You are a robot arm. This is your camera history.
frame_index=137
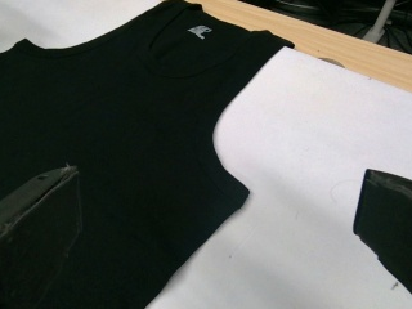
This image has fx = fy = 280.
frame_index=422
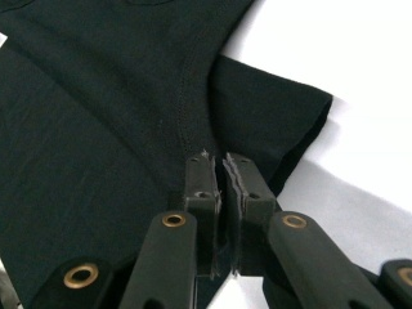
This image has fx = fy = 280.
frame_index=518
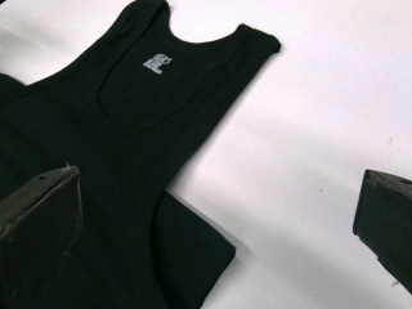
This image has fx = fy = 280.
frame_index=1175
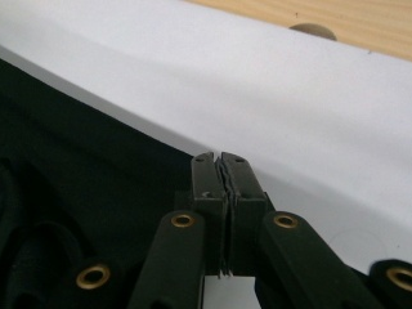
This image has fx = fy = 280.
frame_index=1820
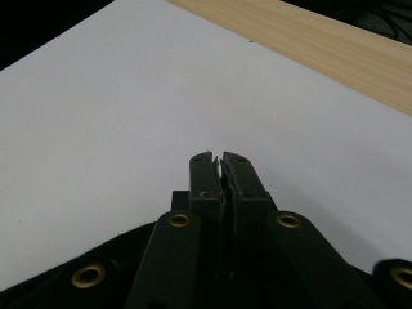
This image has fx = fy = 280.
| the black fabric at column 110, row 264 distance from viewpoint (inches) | 2 |
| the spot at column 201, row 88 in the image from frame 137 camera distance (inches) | 12 |
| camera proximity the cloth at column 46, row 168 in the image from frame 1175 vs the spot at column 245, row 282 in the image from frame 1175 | spot at column 245, row 282 in the image from frame 1175 |
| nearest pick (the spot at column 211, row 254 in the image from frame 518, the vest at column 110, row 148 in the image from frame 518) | spot at column 211, row 254 in the image from frame 518 |
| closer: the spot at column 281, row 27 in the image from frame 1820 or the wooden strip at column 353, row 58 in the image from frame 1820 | wooden strip at column 353, row 58 in the image from frame 1820 |
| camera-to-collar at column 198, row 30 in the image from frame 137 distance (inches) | 15 |
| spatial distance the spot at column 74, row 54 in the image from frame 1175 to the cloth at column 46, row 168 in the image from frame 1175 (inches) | 5 |
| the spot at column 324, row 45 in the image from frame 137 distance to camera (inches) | 15 |
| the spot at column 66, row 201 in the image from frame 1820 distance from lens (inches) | 8 |
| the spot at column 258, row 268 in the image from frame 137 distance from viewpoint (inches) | 8 |
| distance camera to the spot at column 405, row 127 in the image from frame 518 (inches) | 8 |
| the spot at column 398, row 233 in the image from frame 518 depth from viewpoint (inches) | 3 |
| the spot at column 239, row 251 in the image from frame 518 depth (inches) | 7 |
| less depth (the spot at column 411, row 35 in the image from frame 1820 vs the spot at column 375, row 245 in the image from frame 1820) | spot at column 375, row 245 in the image from frame 1820 |
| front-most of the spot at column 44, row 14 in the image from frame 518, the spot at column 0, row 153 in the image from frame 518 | spot at column 0, row 153 in the image from frame 518 |
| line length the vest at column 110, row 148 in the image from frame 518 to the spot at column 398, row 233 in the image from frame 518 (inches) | 9 |
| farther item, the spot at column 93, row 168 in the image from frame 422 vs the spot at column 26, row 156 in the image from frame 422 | spot at column 26, row 156 in the image from frame 422 |
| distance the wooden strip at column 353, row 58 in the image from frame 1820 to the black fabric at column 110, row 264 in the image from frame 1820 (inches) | 11 |
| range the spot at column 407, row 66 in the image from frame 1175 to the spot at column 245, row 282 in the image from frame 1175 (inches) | 7 |
